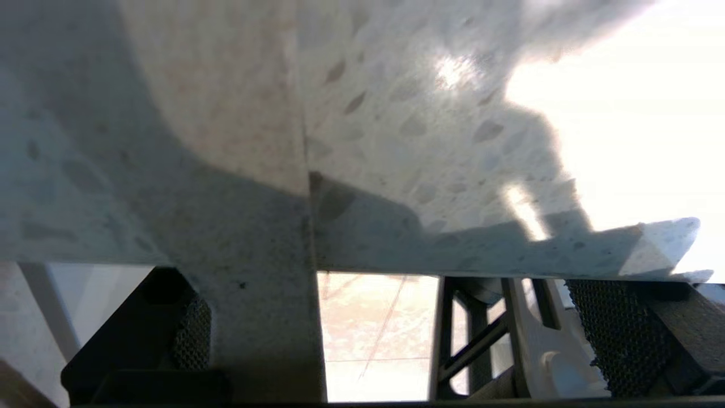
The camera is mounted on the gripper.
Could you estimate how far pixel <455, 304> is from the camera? approx. 599 mm
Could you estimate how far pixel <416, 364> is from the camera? approx. 1698 mm
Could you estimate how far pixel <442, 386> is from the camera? approx. 459 mm
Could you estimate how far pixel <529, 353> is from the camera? approx. 349 mm
